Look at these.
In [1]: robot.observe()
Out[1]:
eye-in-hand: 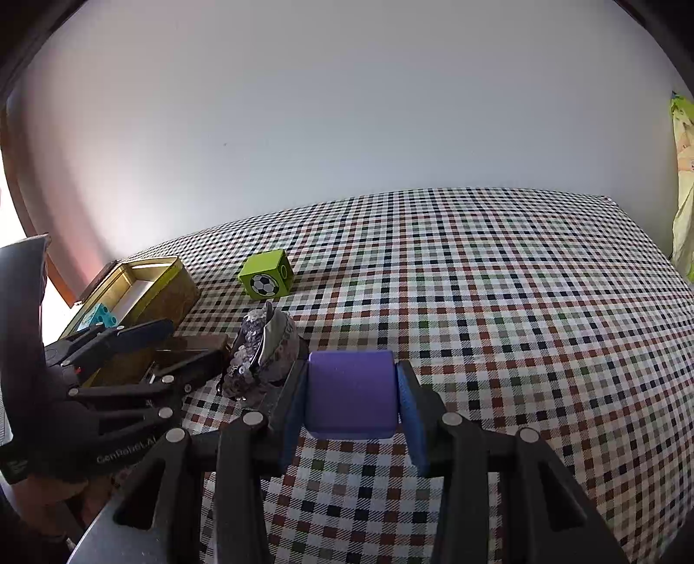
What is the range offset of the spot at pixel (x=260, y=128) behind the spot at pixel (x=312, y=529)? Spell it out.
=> Twenty-one centimetres.
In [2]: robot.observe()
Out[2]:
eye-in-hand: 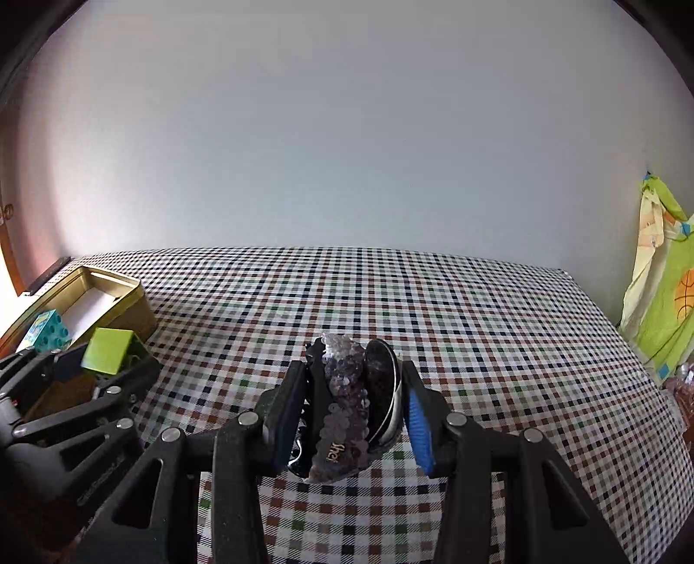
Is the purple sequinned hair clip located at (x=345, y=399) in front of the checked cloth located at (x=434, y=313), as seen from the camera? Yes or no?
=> Yes.
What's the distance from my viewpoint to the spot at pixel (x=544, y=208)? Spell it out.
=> Thirty-two centimetres.
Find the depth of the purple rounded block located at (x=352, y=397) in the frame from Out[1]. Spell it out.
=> Ten centimetres.
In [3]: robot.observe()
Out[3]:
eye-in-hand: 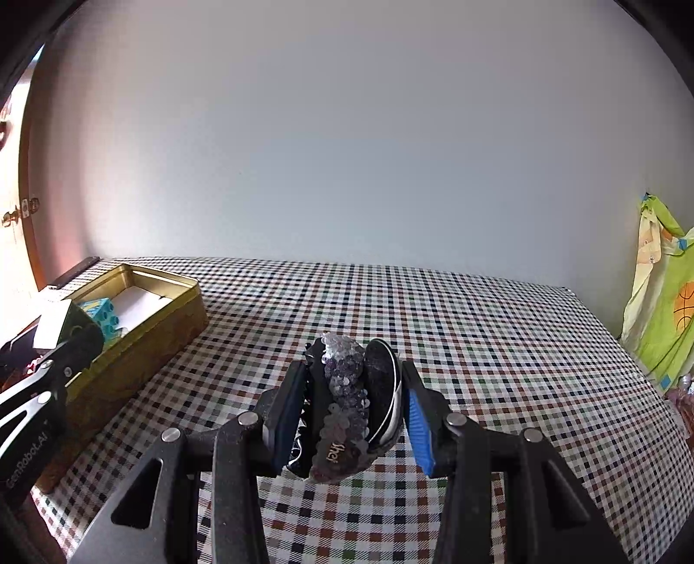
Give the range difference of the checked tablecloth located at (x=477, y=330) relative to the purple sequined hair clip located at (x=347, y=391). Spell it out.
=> Eighteen centimetres.
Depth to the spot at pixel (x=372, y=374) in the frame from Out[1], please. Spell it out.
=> Eleven centimetres.
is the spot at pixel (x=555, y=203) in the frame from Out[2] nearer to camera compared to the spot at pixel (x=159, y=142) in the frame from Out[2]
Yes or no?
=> No.
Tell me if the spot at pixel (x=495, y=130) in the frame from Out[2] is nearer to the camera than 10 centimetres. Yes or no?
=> No.
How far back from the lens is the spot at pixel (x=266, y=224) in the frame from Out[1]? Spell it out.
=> Thirty-eight centimetres.
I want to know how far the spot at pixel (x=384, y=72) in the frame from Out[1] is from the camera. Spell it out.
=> Twenty-five centimetres.
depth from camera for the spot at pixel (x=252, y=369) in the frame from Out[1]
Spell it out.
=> Fifteen centimetres.
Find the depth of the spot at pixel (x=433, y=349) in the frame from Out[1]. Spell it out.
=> Eighteen centimetres.
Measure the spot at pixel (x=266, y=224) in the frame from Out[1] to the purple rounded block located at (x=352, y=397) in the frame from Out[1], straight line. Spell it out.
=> Thirty-four centimetres.
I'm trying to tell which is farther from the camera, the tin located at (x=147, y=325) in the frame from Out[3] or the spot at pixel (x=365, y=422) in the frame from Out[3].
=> The tin located at (x=147, y=325) in the frame from Out[3].
